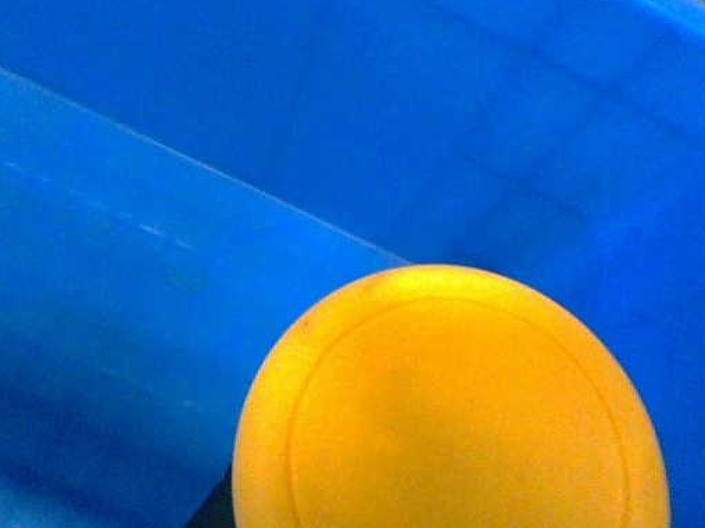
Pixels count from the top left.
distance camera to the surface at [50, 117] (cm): 26
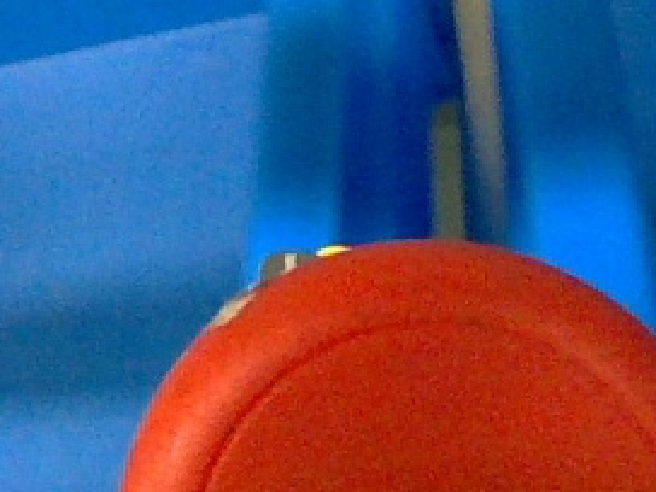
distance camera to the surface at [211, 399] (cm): 6
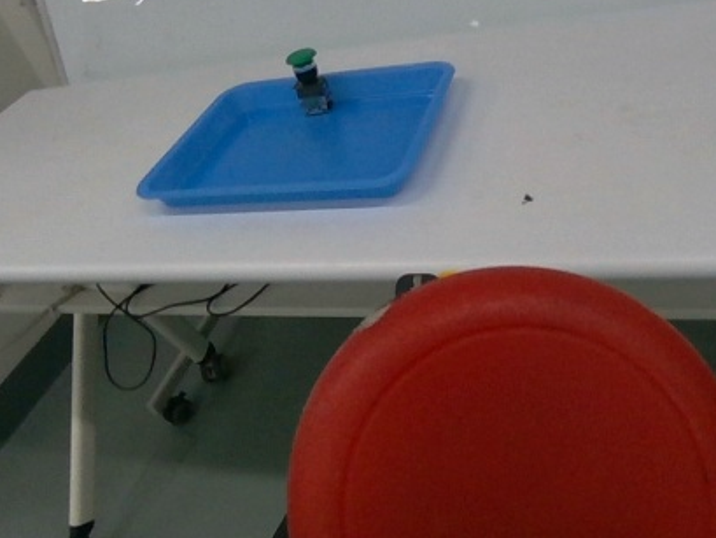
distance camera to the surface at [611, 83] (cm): 75
